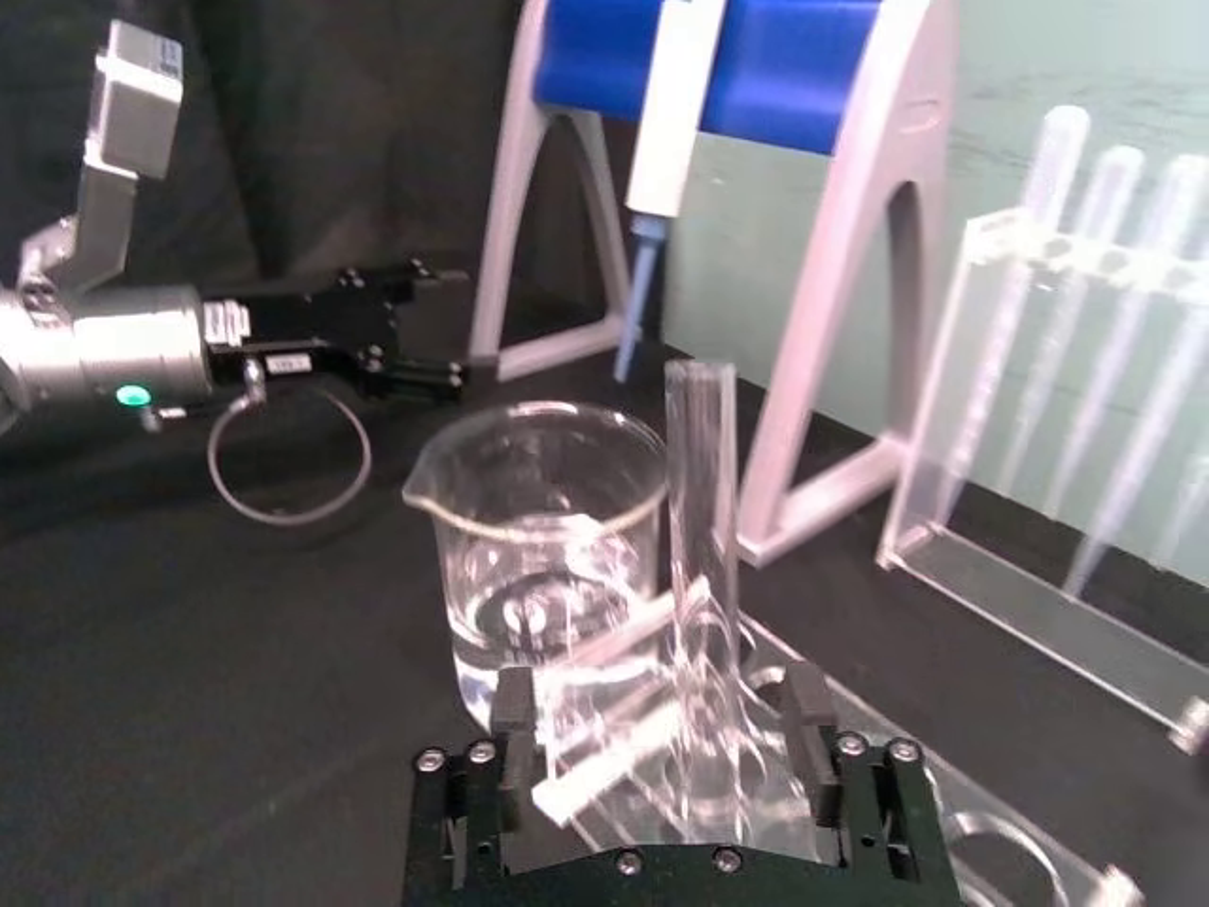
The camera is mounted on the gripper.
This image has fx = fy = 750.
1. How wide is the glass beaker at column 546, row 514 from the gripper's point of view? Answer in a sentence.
Edge to edge, the glass beaker at column 546, row 514 spans 8.2cm.
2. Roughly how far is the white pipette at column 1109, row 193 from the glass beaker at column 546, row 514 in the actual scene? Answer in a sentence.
Measured point to point, the white pipette at column 1109, row 193 and the glass beaker at column 546, row 514 are 26.2cm apart.
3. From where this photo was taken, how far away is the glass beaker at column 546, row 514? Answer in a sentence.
From the lens, the glass beaker at column 546, row 514 is about 33.2cm away.
